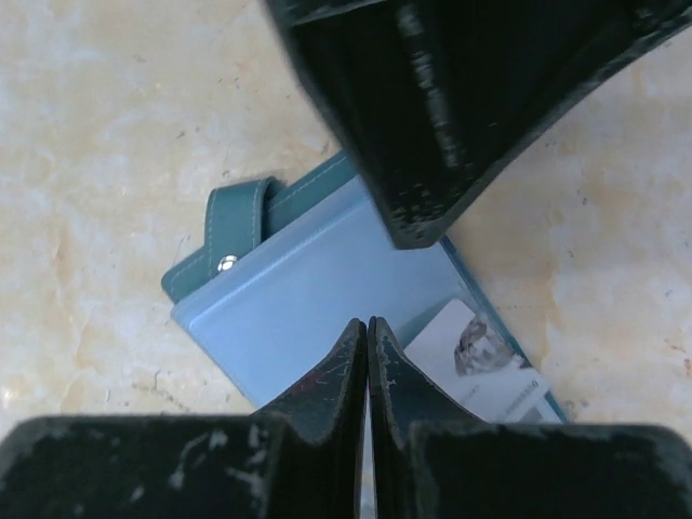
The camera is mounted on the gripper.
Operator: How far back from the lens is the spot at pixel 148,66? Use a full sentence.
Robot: The z-distance from the camera to the spot at pixel 148,66 is 18.3 centimeters.
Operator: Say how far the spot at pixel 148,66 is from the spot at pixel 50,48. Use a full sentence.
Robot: The actual distance between the spot at pixel 148,66 and the spot at pixel 50,48 is close to 3.7 centimeters.
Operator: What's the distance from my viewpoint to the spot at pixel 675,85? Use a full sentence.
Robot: The distance between the lens and the spot at pixel 675,85 is 17.9 centimeters.
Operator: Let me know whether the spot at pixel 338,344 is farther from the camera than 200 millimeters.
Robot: nope
